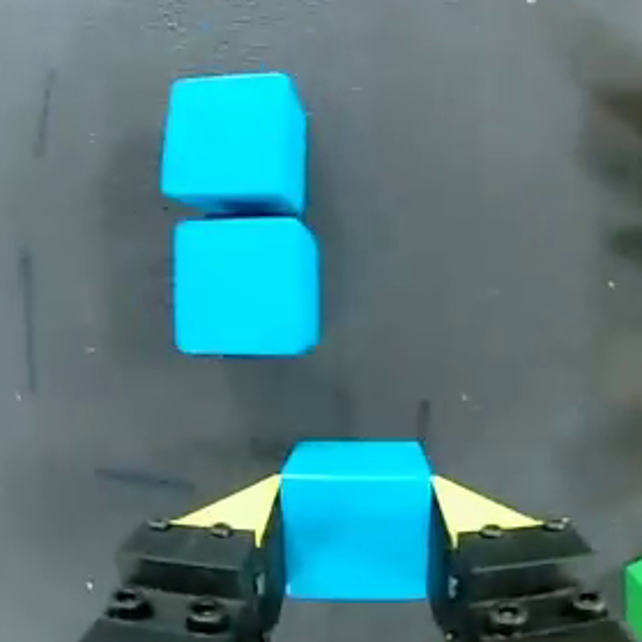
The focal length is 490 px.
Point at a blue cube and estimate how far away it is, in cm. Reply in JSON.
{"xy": [245, 268], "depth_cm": 10.5}
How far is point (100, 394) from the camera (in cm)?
13.7
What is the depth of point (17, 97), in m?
0.139
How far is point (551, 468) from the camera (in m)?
0.131
